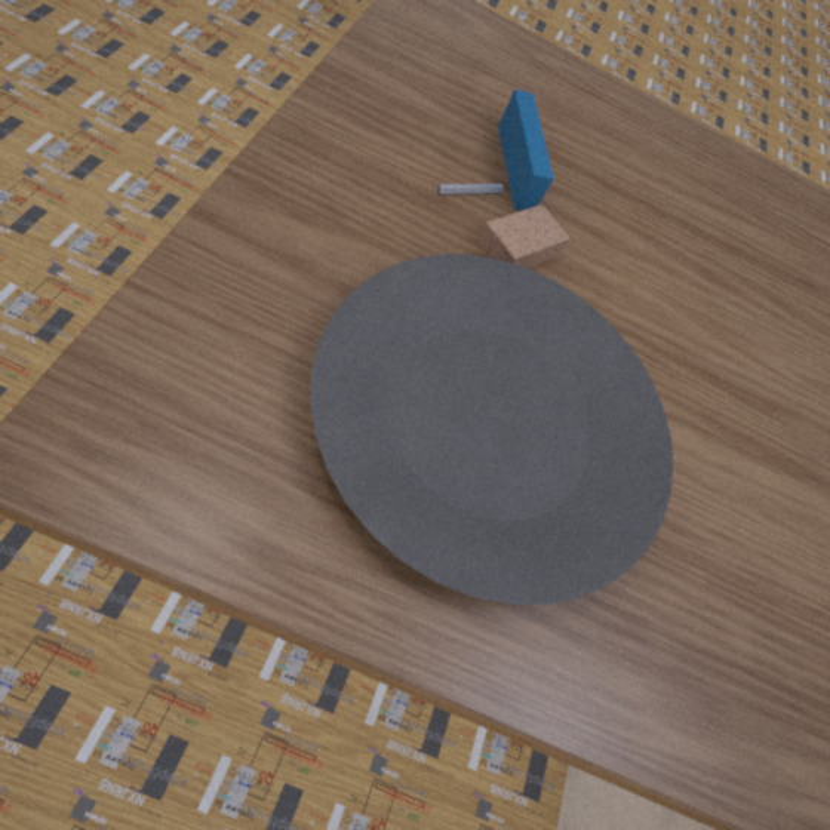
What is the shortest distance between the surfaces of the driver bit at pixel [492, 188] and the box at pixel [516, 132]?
~0.8 centimetres.
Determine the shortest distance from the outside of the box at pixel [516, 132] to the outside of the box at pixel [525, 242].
~1.0 centimetres.
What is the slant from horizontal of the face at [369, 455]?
~21 degrees.
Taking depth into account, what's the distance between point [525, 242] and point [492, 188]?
~6.6 centimetres.
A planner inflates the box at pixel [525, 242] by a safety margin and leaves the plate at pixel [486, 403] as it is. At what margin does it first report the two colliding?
~0.6 centimetres.
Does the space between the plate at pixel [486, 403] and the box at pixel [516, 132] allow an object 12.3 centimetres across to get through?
No.
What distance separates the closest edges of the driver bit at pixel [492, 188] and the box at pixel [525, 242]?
~3.1 centimetres.
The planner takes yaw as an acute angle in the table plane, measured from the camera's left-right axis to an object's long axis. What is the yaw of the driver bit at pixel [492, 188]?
~19 degrees.
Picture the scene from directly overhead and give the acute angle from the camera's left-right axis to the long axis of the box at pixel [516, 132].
~86 degrees.
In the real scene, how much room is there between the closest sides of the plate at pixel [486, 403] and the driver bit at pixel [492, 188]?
~7.3 centimetres.
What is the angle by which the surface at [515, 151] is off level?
~90 degrees.
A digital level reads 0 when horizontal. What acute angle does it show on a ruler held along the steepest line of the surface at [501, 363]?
~0 degrees.
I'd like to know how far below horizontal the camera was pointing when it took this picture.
~59 degrees.
